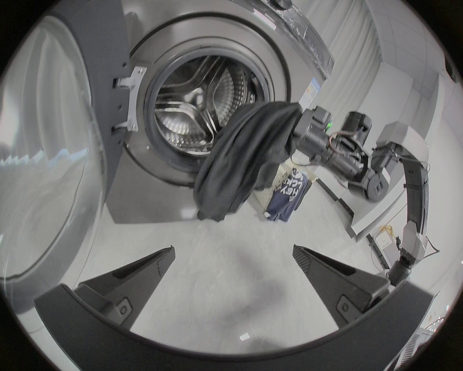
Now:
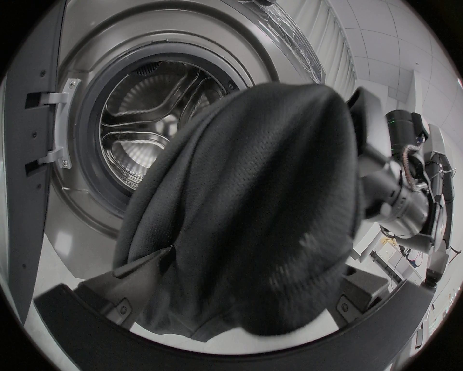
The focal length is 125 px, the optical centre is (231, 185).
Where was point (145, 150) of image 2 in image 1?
[175, 117]
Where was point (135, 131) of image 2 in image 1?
[167, 102]
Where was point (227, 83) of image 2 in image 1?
[250, 73]
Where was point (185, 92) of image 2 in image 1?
[211, 68]
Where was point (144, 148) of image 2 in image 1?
[175, 116]
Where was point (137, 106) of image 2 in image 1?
[169, 81]
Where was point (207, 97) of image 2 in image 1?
[230, 73]
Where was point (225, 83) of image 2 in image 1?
[248, 73]
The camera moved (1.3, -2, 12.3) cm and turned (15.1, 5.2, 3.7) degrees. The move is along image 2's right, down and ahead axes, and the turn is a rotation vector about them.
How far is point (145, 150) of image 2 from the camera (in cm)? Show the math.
Same point in image 1: (175, 117)
Lens distortion: too large to triangulate
Estimated depth: about 39.6 cm
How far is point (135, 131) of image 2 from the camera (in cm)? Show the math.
Same point in image 1: (167, 102)
Lens distortion: too large to triangulate
Estimated depth: about 34.3 cm
